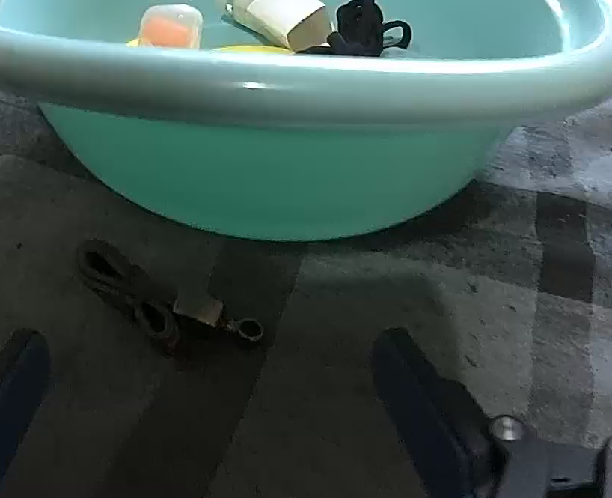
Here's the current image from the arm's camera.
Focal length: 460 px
| shallower of the point at <580, 302> and the point at <346, 150> | the point at <346, 150> |
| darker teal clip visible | no |
| line length the teal basin @ <267, 183> to the point at <159, 42> | 11.9 centimetres |
| farther one between the point at <437, 462> and the point at <26, 454> | the point at <26, 454> |
| pixel of the orange case | <173, 26> |
